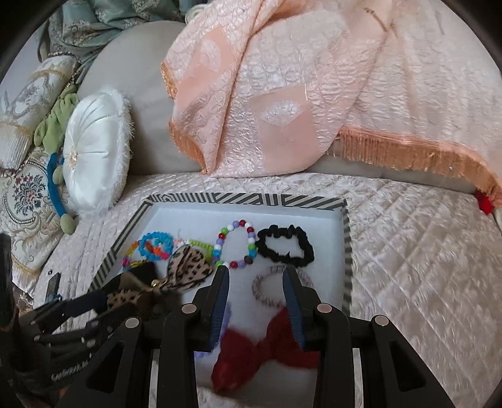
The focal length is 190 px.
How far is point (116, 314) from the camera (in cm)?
11.7
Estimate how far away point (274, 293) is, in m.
0.190
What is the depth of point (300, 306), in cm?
7.8
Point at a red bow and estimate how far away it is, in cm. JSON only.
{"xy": [239, 359], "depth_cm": 13.8}
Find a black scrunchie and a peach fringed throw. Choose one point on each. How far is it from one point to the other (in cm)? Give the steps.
Black scrunchie: at (274, 231), depth ≈ 23.8 cm
Peach fringed throw: at (267, 83), depth ≈ 23.9 cm
Gap in the image plane ≈ 22.5 cm
Depth gap = 23.9 − 23.8 = 0.1 cm
Distance = √(gap in the image plane² + depth gap²) = √(22.5² + 0.1²) = 22.5 cm
